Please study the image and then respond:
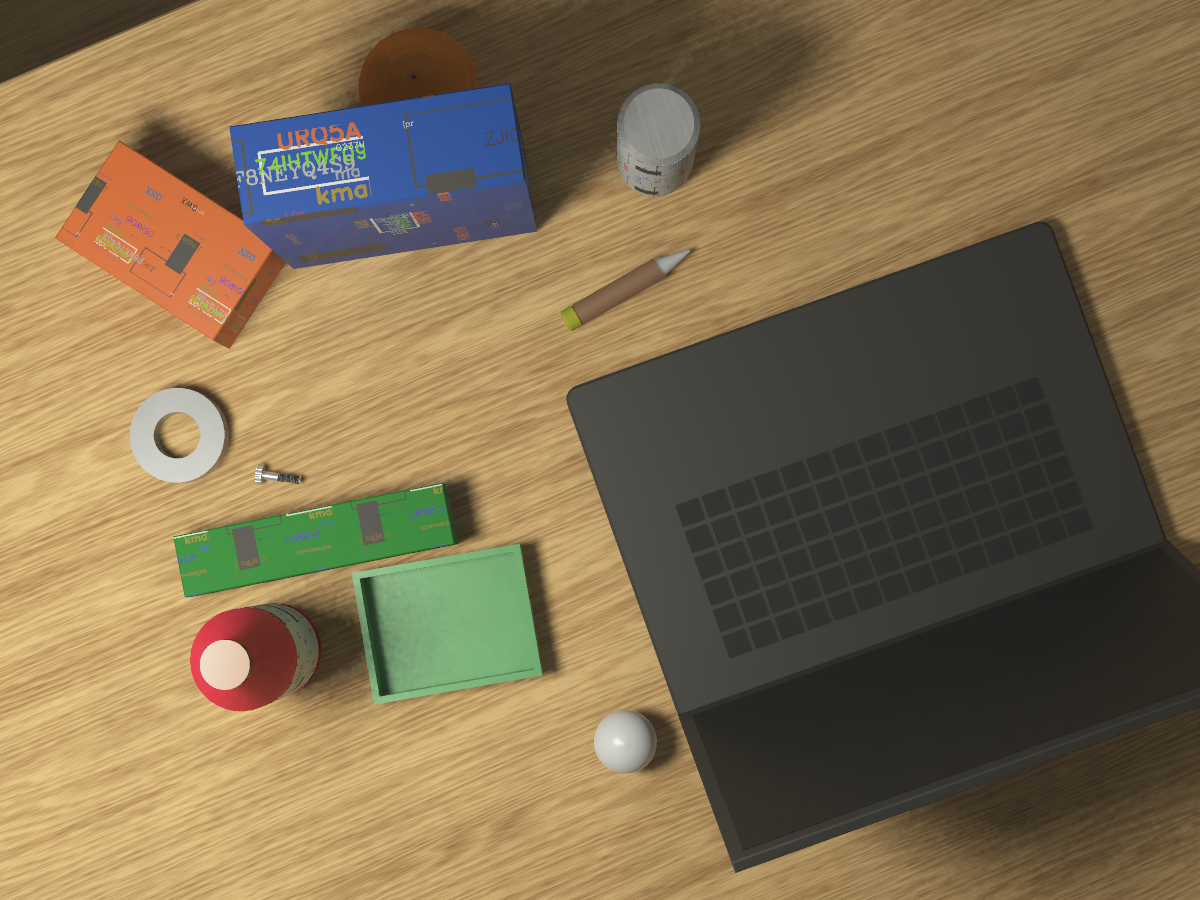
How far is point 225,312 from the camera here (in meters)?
1.516

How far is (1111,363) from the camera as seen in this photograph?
1.578 m

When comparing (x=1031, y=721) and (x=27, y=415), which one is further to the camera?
(x=27, y=415)

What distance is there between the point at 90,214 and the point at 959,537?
62.5cm

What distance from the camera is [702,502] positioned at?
5.129 feet

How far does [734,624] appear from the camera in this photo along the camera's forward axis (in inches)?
61.36

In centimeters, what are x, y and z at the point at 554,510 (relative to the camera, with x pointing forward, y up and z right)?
(157.5, -4.2, -3.1)

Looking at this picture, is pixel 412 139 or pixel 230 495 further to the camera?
pixel 230 495

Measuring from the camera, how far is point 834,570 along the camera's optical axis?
1560mm

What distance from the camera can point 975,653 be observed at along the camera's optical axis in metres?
1.496

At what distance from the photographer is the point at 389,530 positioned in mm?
1535

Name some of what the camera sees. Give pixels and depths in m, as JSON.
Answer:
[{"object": "box", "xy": [315, 540], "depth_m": 1.535}]

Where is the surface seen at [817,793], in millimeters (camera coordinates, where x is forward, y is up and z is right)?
(1392, -209, 133)

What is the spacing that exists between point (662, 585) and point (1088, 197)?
0.400 metres

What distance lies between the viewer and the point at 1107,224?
1.582 meters

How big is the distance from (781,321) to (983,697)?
301 mm

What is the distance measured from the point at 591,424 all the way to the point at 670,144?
21.7 cm

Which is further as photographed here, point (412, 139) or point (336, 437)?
point (336, 437)
